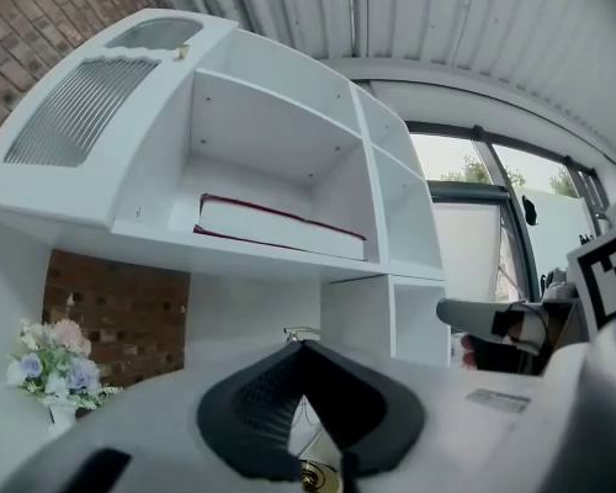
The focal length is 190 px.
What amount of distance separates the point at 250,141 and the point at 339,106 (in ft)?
1.125

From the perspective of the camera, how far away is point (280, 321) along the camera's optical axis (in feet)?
2.518

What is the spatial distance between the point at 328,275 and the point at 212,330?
70.7cm

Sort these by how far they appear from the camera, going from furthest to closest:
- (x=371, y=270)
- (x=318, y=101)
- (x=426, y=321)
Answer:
(x=318, y=101) > (x=426, y=321) > (x=371, y=270)

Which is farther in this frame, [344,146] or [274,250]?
[344,146]

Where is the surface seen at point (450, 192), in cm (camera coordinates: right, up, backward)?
(97.4, 36.9, -109.3)

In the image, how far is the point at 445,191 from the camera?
3.589ft

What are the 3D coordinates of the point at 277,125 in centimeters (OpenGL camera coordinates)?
(-6.5, 27.8, -38.0)

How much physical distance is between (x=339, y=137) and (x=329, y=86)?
1.063 ft

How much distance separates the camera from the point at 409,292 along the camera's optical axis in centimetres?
55.2

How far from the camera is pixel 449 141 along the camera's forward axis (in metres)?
1.335

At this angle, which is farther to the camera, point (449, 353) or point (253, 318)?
point (253, 318)

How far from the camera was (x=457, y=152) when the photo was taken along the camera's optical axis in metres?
1.297

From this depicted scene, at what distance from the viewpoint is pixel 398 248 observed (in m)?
0.617

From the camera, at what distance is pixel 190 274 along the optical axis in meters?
0.840

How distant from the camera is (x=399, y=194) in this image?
0.631m

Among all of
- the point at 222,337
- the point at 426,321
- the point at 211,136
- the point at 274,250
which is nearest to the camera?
the point at 274,250

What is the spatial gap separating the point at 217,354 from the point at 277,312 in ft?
1.144

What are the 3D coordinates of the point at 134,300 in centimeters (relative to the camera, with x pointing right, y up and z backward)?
(-63.8, -19.7, -51.0)

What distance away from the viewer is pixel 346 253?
313 mm

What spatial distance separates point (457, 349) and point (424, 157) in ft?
4.895

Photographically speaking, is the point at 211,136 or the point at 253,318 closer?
the point at 211,136

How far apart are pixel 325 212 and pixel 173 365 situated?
3.018ft
